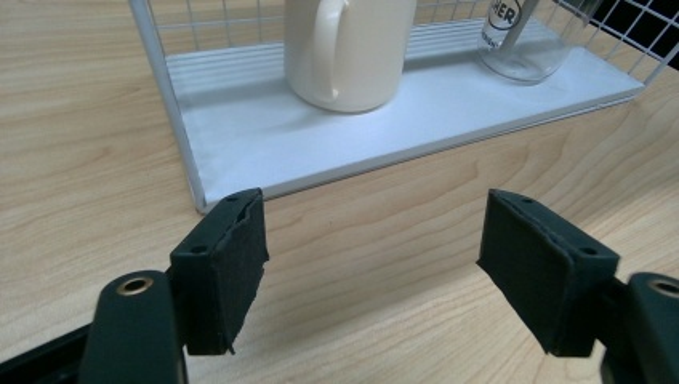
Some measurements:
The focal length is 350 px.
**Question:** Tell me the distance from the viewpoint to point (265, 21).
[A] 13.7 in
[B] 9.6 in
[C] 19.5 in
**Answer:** A

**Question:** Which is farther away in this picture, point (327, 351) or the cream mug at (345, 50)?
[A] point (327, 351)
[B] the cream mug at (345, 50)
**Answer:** B

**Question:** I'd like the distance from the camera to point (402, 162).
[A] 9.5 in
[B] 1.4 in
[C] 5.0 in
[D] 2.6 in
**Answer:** A

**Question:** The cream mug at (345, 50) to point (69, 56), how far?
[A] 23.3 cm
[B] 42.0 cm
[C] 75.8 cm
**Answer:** A

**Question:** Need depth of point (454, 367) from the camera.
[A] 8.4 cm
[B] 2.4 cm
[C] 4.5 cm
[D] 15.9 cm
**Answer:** D

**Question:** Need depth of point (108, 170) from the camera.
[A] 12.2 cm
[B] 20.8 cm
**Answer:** B

